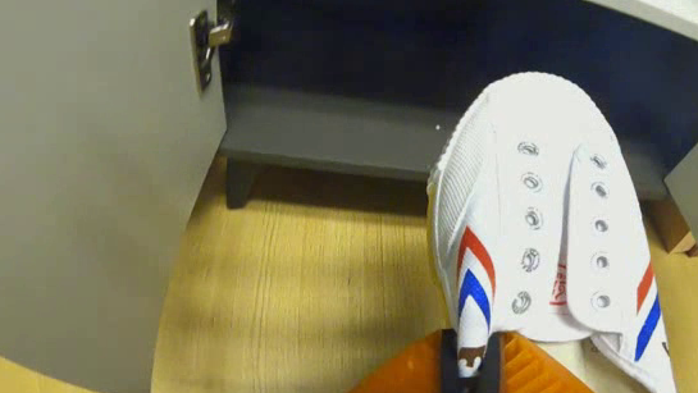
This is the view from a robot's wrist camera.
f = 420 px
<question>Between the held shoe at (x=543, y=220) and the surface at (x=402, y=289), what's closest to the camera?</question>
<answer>The held shoe at (x=543, y=220).</answer>
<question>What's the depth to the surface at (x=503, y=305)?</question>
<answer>12.7cm.</answer>
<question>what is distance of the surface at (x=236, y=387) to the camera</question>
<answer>34.9cm.</answer>
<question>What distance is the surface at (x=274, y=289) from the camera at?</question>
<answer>42.0cm.</answer>
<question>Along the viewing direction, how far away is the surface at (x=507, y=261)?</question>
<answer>13.2cm.</answer>
